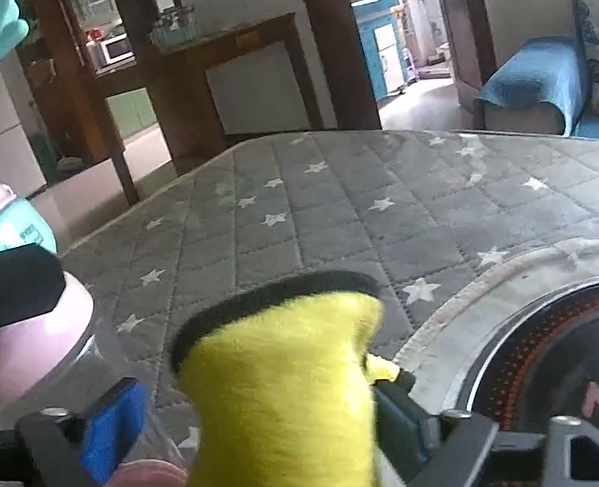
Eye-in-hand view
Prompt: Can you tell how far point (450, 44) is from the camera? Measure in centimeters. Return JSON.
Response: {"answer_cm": 299.6}

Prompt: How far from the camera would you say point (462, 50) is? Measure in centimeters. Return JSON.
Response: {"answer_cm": 277.2}

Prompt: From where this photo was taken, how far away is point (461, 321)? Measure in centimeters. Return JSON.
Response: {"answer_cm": 30.9}

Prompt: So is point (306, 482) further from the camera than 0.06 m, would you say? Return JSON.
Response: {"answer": true}

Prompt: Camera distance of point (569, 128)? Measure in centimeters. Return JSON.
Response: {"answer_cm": 121.8}

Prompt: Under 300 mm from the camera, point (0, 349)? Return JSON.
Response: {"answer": true}

